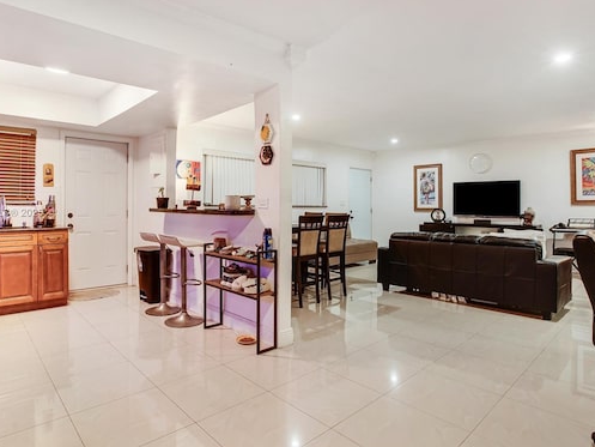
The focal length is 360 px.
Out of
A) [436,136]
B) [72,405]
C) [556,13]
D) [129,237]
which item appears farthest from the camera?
[436,136]

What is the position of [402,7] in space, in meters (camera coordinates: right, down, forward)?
(0.70, -1.45, 2.46)

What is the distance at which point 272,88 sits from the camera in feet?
9.86

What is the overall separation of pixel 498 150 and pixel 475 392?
20.3 feet

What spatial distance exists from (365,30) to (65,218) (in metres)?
4.29

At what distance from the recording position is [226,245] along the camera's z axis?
3510 millimetres

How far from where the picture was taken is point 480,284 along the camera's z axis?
4257mm

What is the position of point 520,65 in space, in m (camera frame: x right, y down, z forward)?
(2.08, -1.49, 3.53)

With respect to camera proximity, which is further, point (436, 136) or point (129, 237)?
point (436, 136)

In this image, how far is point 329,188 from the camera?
7869 millimetres

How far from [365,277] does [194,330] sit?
10.9 ft

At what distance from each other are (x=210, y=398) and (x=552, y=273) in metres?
3.49

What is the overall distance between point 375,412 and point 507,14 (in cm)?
276

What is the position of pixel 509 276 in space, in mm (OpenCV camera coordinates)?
(2242, 557, 4058)

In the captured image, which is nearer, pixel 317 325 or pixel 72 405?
pixel 72 405

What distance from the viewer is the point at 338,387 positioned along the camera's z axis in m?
2.41

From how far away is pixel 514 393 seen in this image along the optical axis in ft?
7.86

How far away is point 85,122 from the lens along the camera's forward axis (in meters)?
4.39

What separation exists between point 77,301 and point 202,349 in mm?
2368

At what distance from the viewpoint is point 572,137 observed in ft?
21.8

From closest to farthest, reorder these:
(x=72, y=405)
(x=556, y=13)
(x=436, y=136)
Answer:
(x=72, y=405) → (x=556, y=13) → (x=436, y=136)

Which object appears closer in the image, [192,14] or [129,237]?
[192,14]

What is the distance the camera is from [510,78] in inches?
153
